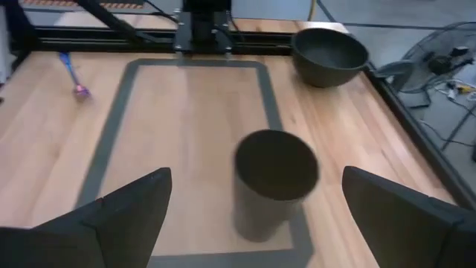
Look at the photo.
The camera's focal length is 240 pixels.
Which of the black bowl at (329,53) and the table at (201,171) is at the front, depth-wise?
the table
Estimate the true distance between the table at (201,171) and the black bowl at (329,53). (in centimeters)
~38.1 centimeters
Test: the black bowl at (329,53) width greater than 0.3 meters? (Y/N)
N
